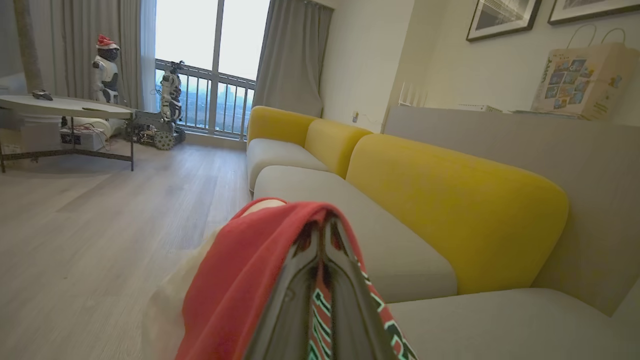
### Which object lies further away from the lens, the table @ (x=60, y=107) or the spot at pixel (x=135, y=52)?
Probably the spot at pixel (x=135, y=52).

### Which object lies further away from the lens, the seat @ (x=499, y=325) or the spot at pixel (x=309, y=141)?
Probably the spot at pixel (x=309, y=141).

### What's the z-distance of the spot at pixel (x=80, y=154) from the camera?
182.3 centimeters or so.

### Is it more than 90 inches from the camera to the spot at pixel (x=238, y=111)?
Yes

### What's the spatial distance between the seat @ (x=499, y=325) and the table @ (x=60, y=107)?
Around 237.5 centimeters.

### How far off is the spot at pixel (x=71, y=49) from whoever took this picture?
Roughly 249.8 centimeters.

